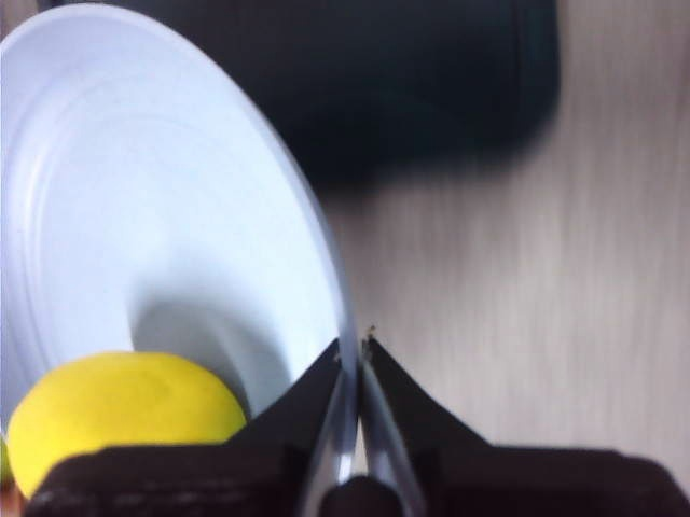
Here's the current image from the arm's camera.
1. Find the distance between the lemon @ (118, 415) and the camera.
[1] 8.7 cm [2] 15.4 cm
2
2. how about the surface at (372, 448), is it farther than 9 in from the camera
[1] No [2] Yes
1
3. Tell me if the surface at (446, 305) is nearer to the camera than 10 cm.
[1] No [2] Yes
1
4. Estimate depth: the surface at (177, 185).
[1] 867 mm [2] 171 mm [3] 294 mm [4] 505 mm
2
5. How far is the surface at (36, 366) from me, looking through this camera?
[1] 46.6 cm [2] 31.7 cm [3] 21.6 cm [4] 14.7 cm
3
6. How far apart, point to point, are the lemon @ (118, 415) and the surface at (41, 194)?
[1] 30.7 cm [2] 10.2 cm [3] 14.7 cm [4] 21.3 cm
2
